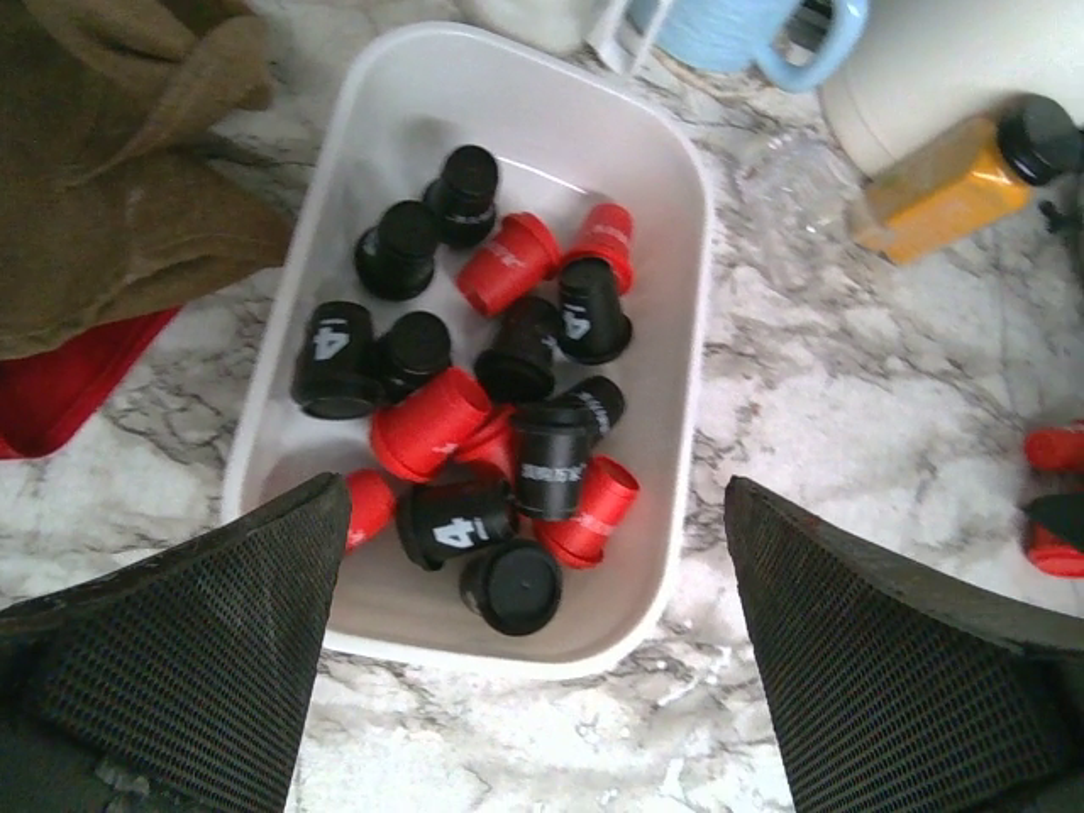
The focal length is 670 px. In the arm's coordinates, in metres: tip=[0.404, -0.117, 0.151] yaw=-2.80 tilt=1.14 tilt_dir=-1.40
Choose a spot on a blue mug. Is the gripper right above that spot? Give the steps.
Blue mug: pixel (717, 34)
Where the gripper would land: (424, 519)
Error right in the picture ≈ 0.148 m
Error up in the picture ≈ 0.262 m
Picture right, in the arm's axes = (cos(yaw), sin(yaw)) = (cos(-2.80), sin(-2.80)) = (-0.942, -0.335)
Picture up, in the arm's axes = (-sin(yaw), cos(yaw)) = (0.335, -0.942)
Move = error right × picture right + error up × picture up = 0.148 × (-0.942, -0.335) + 0.262 × (0.335, -0.942) = (-0.052, -0.296) m
New position = tip + move = (0.404, -0.117) + (-0.052, -0.296) = (0.352, -0.413) m
Length of the move = √((-0.052)² + (-0.296)²) = 0.301 m
Lined up (within 0.02 m)? 0.301 ≥ 0.02, so no
